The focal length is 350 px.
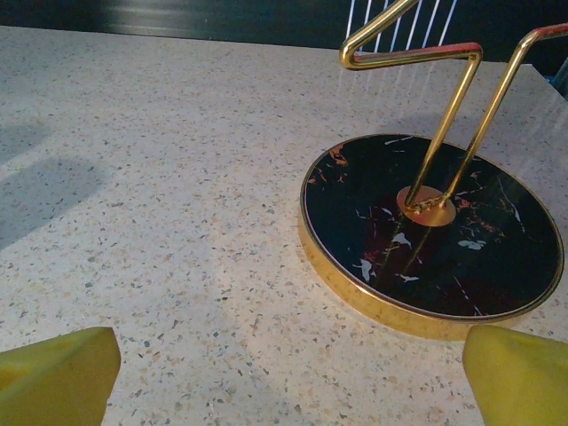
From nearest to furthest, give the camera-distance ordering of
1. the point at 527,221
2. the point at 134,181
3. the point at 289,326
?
the point at 289,326 < the point at 527,221 < the point at 134,181

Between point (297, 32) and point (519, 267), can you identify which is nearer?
point (519, 267)

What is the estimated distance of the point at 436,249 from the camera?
0.621ft

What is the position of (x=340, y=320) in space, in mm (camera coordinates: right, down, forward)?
(29, 54, 180)

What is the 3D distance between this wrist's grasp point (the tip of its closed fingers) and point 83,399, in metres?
0.051

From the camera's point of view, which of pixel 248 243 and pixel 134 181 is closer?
pixel 248 243

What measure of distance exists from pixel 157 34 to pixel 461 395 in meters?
0.474

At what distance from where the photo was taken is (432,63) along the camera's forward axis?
41.1cm

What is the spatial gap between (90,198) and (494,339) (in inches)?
9.38

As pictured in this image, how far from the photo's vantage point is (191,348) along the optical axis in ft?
0.548

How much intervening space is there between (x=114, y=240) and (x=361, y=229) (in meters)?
0.147

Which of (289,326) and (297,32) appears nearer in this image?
(289,326)

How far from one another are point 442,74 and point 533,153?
0.150 metres

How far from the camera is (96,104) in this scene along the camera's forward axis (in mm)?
312

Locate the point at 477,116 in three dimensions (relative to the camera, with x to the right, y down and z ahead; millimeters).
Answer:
(184, -96, 330)

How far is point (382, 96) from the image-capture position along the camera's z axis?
1.143 ft

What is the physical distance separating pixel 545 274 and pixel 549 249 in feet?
0.067

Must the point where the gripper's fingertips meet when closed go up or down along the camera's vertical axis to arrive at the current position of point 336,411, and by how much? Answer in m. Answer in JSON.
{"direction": "down", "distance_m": 0.051}

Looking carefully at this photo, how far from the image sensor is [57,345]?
8.0 centimetres

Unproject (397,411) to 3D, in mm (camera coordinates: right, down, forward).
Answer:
(49, 86, 152)

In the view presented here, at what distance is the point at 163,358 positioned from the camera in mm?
163

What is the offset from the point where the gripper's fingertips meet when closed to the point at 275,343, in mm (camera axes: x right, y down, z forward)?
(-6, 28, 78)

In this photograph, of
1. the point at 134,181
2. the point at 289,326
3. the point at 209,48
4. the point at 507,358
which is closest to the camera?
the point at 507,358

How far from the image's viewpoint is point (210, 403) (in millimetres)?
151

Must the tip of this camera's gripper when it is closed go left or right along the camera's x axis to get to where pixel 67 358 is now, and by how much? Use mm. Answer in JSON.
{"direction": "left", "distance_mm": 49}

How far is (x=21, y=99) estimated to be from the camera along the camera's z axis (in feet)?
1.019

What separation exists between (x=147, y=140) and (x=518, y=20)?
423 mm
